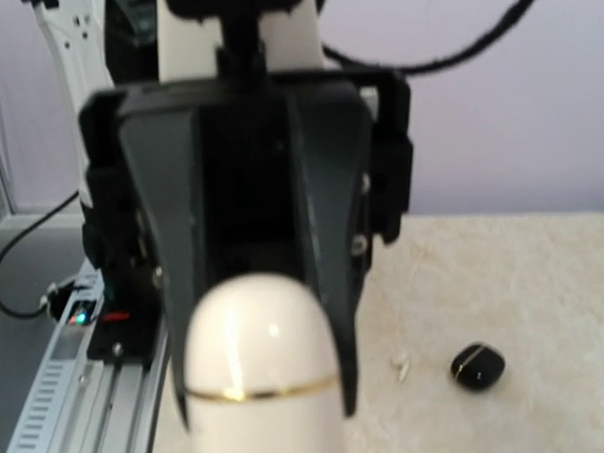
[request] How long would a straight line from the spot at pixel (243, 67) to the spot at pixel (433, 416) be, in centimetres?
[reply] Somewhere around 41.1 cm.
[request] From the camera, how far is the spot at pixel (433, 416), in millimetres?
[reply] It's about 481 mm away.
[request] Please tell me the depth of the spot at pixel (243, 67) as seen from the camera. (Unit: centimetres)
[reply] Somewhere near 16.5 cm.
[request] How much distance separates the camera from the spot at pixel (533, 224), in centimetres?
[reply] 75.8 cm from the camera.
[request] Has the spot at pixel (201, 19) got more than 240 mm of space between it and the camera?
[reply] No.
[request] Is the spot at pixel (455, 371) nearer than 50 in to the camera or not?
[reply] Yes.
